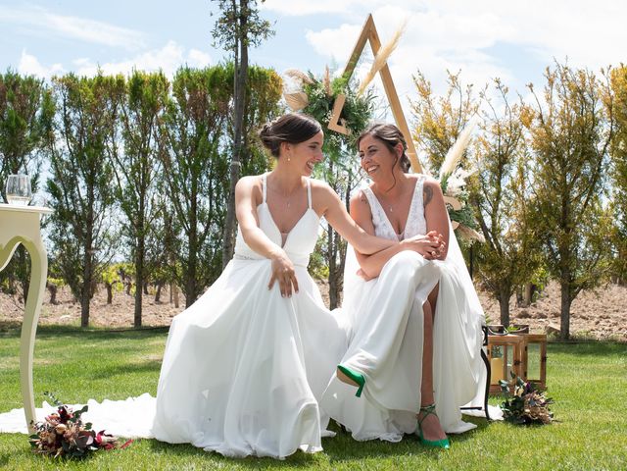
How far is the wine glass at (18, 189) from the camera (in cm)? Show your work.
Opposite edges: (19, 173), (19, 205)
Actual size ≈ 18.7 cm
Size in pixels = 205 - 173 = 32 px
Focal length ≈ 700 px
Depth = focal length × actual size / size in pixels = 700 × 18.7 / 32 = 409.1 cm
